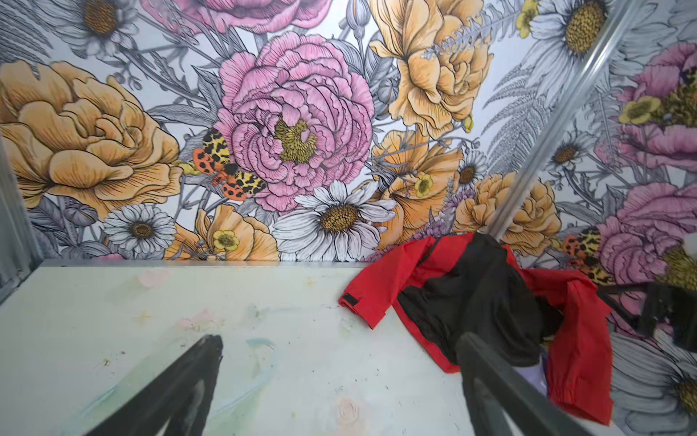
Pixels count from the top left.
Operator: From where the camera stands, is the point at (367, 250) or the point at (266, 133) closer?
Robot: The point at (266, 133) is closest.
Operator: how far is it the point at (579, 85) to the point at (302, 16)
Robot: My estimate is 733mm.
Operator: What is the distance between the point at (109, 331) and the point at (266, 133), measured point to point?
Robot: About 422mm, straight-line.
